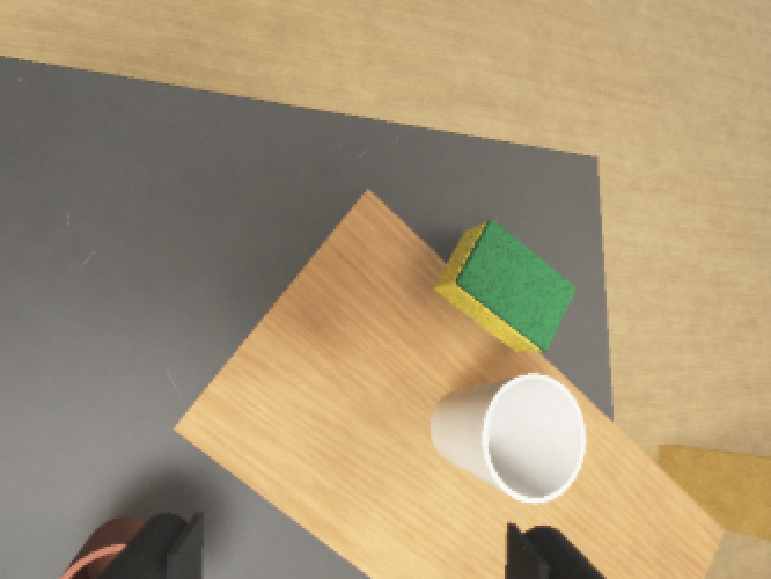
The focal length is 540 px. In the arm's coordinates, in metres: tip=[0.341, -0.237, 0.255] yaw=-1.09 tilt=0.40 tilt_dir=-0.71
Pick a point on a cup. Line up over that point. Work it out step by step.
Cup: pixel (517, 436)
Where the gripper would land: (214, 448)
Error right in the image ≈ 0.220 m
Error up in the image ≈ 0.009 m
Image right, in the arm's axes = (cos(yaw), sin(yaw)) = (cos(-1.09), sin(-1.09)) = (0.462, -0.887)
Image up, in the arm's axes = (-sin(yaw), cos(yaw)) = (0.887, 0.462)
Move = error right * image right + error up * image up = 0.220 * (0.462, -0.887) + 0.009 * (0.887, 0.462) = (0.110, -0.191) m
Goal = tip + move = (0.341, -0.237) + (0.110, -0.191) = (0.451, -0.428) m
Distance to move = sqrt(0.110^2 + (-0.191)^2) = 0.220 m
Lined up already (within 0.02 m)? 0.220 >= 0.02, so no
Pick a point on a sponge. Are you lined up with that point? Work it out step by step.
Sponge: pixel (505, 288)
Where the gripper would land: (214, 448)
Error right in the image ≈ 0.206 m
Error up in the image ≈ 0.119 m
Image right, in the arm's axes = (cos(yaw), sin(yaw)) = (cos(-1.09), sin(-1.09)) = (0.462, -0.887)
Image up, in the arm's axes = (-sin(yaw), cos(yaw)) = (0.887, 0.462)
Move = error right * image right + error up * image up = 0.206 * (0.462, -0.887) + 0.119 * (0.887, 0.462) = (0.201, -0.128) m
Goal = tip + move = (0.341, -0.237) + (0.201, -0.128) = (0.542, -0.365) m
Distance to move = sqrt(0.201^2 + (-0.128)^2) = 0.238 m
Lined up (within 0.02 m)? 0.238 >= 0.02, so no
